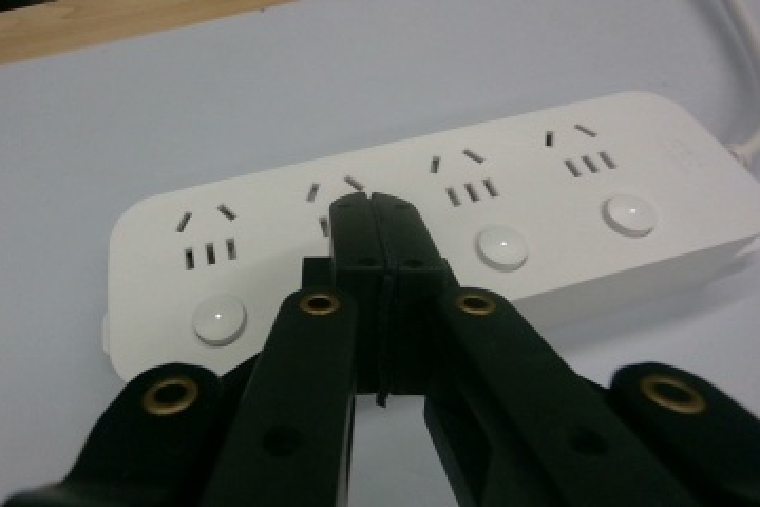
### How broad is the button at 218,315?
~1.4 cm.

